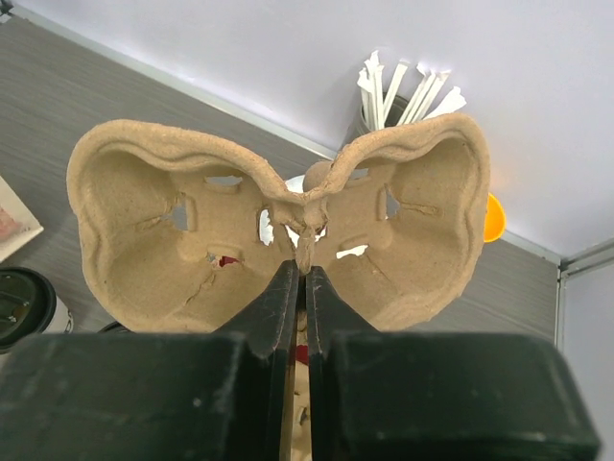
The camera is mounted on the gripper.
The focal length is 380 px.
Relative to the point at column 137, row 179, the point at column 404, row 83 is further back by 39 cm.
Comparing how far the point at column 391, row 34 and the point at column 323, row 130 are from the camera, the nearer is the point at column 391, row 34.
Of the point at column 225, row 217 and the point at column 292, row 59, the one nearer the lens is the point at column 225, row 217.
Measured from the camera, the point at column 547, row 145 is 55 cm away.
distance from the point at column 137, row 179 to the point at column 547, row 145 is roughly 59 cm
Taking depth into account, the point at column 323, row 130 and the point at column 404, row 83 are 18 cm apart.
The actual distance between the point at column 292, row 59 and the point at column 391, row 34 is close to 16 cm.
